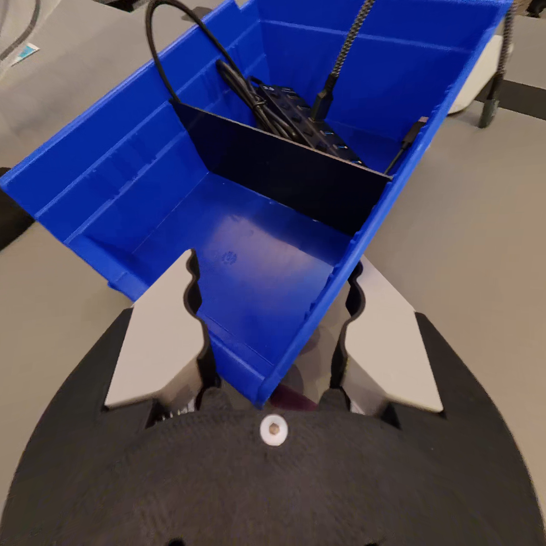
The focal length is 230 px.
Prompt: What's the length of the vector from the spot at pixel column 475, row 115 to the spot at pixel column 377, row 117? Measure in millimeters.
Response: approximately 115 mm

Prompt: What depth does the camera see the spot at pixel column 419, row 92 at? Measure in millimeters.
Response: approximately 197 mm

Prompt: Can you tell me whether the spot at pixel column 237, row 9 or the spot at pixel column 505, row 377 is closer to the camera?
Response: the spot at pixel column 505, row 377

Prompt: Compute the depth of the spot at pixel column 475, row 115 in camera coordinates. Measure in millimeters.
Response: approximately 248 mm

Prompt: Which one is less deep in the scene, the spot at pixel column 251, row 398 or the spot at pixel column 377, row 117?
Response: the spot at pixel column 251, row 398

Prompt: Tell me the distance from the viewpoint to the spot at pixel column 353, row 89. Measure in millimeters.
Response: approximately 226 mm

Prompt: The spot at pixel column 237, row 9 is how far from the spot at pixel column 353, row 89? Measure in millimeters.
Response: approximately 129 mm

